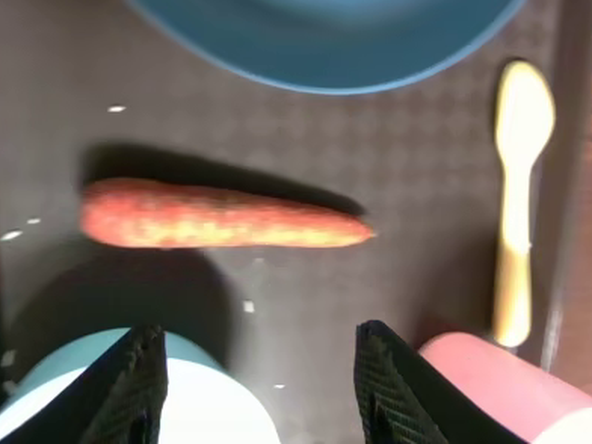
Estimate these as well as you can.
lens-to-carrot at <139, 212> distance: 7.2 in
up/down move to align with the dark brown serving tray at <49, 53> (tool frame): Up: 1.2 in
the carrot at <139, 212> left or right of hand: Left
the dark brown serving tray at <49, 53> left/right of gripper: Left
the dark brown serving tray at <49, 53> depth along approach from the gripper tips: 4.7 in
